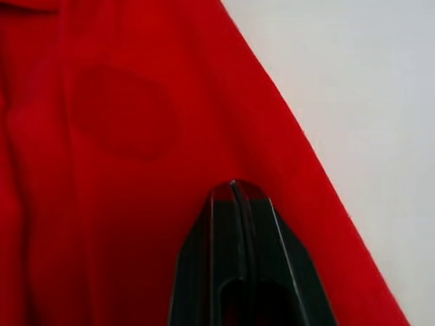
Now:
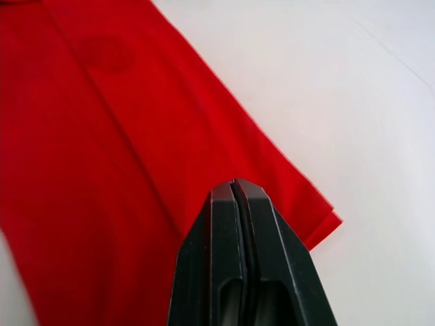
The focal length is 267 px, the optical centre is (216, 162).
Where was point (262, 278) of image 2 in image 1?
on the gripper
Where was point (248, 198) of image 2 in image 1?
on the gripper
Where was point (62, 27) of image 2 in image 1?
[104, 29]
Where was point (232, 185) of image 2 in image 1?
on the gripper
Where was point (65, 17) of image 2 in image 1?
[116, 12]
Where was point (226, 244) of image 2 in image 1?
on the gripper
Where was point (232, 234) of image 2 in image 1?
on the gripper
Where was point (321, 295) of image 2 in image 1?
on the gripper
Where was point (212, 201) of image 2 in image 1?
on the gripper
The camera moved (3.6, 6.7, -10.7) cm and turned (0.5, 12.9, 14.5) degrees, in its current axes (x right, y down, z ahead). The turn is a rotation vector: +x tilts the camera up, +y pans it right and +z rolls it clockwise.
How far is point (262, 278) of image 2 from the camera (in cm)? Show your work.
Match in image 1: it moves with the camera, so can't triangulate
Depth by eye ~ 5.4 cm
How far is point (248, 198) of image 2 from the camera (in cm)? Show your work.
Match in image 1: it moves with the camera, so can't triangulate
Depth by eye ~ 7.2 cm
